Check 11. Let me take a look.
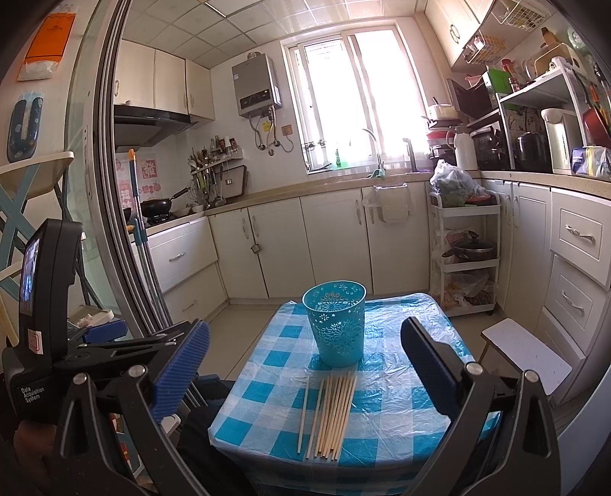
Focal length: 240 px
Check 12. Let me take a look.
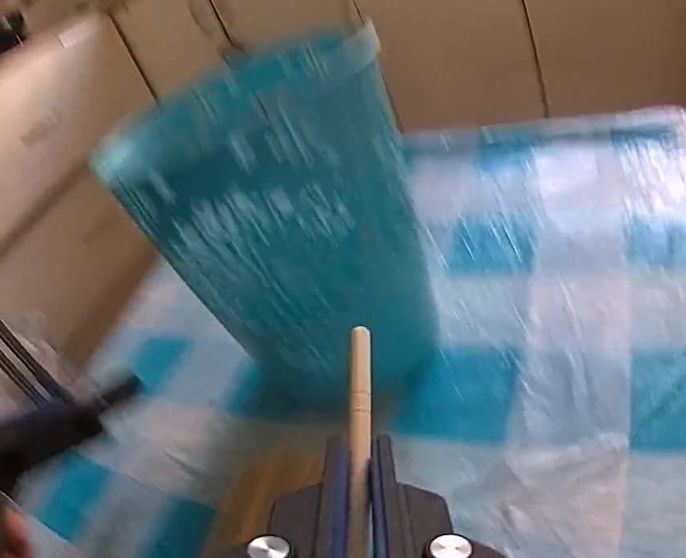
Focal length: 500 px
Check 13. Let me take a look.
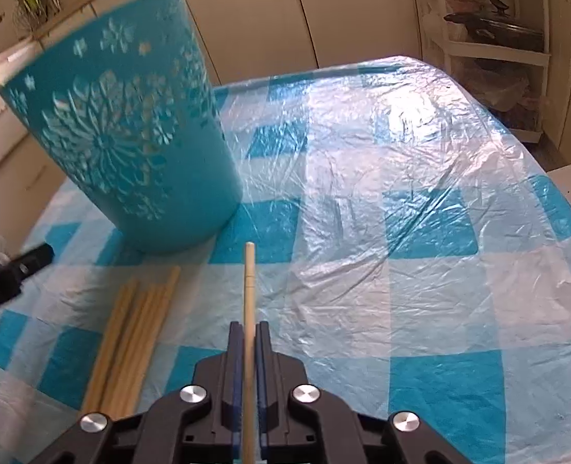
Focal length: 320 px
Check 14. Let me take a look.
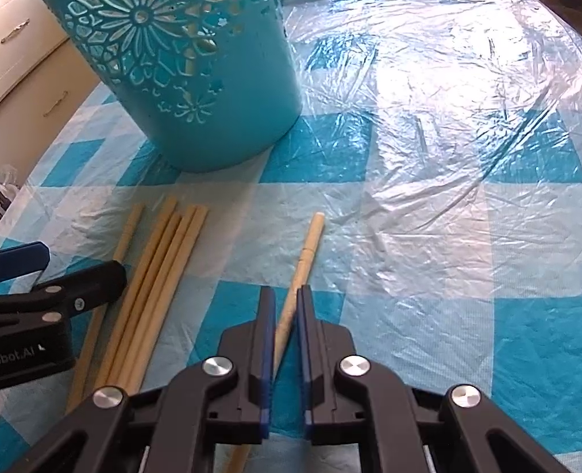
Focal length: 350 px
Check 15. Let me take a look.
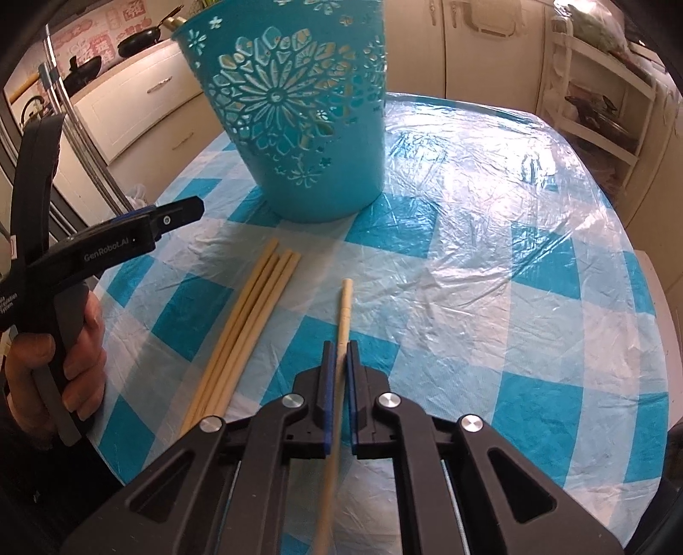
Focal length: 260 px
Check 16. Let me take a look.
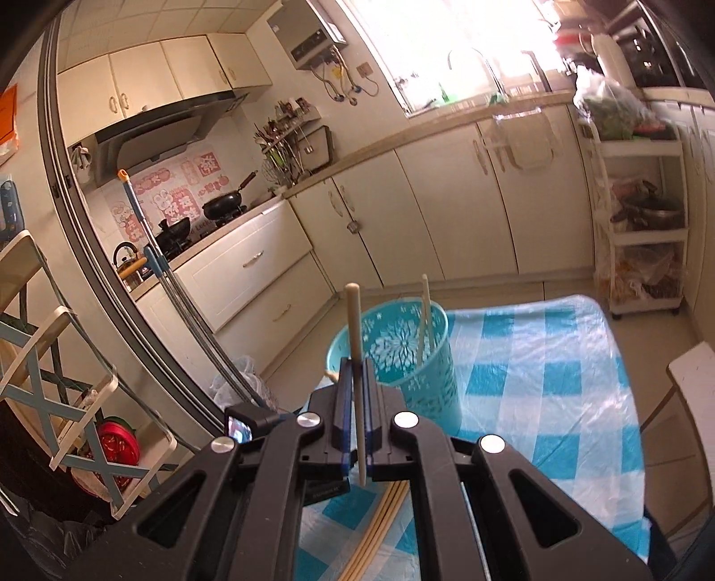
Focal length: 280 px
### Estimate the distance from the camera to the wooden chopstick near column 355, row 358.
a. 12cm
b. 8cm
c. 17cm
a. 12cm

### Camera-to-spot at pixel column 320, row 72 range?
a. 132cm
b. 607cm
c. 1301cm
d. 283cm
a. 132cm

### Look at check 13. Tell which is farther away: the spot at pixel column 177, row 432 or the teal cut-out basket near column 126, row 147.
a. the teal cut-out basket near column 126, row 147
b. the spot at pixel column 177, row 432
a. the teal cut-out basket near column 126, row 147

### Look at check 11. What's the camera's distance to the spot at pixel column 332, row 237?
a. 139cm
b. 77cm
a. 139cm

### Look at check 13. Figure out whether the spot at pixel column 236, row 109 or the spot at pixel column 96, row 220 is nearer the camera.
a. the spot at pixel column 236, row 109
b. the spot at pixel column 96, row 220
b. the spot at pixel column 96, row 220

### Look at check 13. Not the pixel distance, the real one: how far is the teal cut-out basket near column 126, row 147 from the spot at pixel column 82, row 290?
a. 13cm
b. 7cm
a. 13cm

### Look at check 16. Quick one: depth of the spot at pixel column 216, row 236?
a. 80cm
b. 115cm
b. 115cm

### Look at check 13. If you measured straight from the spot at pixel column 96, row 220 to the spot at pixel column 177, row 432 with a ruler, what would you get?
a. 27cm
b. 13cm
a. 27cm

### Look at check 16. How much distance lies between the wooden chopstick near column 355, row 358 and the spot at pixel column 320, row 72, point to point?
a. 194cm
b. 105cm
a. 194cm

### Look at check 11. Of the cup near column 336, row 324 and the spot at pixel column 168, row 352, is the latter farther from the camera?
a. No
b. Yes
a. No

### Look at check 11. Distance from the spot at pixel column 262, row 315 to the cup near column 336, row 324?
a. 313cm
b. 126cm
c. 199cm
b. 126cm

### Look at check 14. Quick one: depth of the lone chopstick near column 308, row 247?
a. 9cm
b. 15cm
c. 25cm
b. 15cm

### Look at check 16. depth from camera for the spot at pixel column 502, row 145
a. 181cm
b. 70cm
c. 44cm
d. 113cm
b. 70cm

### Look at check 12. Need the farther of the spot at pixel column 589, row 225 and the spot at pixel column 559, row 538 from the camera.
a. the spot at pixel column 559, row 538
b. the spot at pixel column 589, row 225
b. the spot at pixel column 589, row 225

